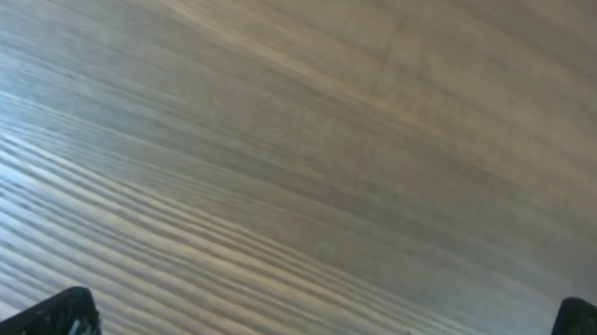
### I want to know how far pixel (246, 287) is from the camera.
298 millimeters.

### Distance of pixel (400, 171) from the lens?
357 millimeters.

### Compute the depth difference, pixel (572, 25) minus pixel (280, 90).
134 millimeters.

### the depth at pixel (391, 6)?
406 millimeters.

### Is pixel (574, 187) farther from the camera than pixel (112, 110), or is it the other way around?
Pixel (574, 187).

